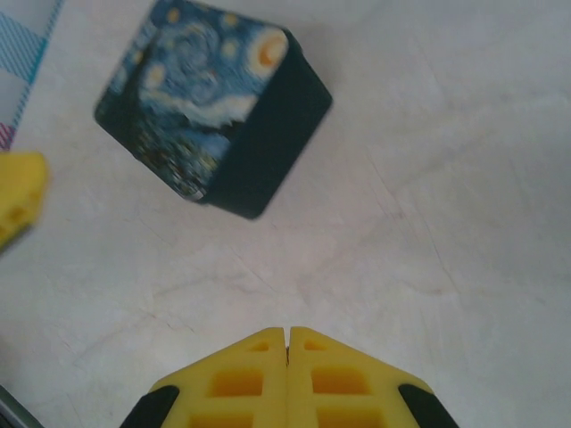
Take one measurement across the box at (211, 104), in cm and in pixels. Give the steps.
True size ≈ 12.8 cm
Edges: (163, 181), (263, 21)
Size in the image = √((263 − 163)² + (181 − 21)²) = 189 px
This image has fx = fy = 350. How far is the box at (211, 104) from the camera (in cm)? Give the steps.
Distance from the camera = focal length × true size / size in the image = 350 × 12.8 / 189 = 23.7 cm
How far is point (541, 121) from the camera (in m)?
0.207
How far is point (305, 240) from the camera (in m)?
0.266
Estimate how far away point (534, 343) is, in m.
0.185
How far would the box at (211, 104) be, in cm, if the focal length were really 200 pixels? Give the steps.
Distance from the camera = focal length × true size / size in the image = 200 × 12.8 / 189 = 13.5 cm
